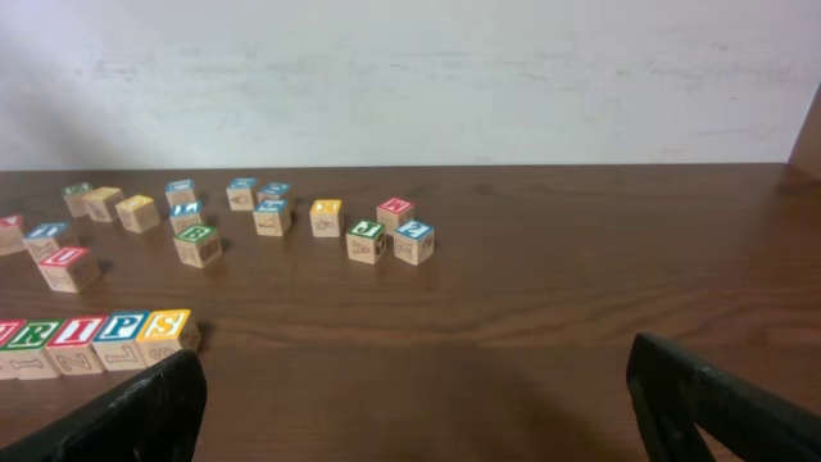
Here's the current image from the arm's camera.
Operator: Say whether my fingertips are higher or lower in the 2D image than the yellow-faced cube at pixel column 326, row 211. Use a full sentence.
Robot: In the 2D image, the fingertips appear lower than the yellow-faced cube at pixel column 326, row 211.
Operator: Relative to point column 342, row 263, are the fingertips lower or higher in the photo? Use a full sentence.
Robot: In the photo, the fingertips appear lower than point column 342, row 263.
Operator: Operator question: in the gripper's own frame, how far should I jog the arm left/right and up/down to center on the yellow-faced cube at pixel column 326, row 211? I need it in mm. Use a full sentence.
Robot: Aligning the claw with the yellow-faced cube at pixel column 326, row 211 in the tool frame takes 87 millimeters to the left and 96 millimeters down.
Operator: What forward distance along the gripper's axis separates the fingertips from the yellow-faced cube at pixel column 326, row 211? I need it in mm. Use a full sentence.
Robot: The along-axis distance from the fingertips to the yellow-faced cube at pixel column 326, row 211 works out to 339 millimeters.
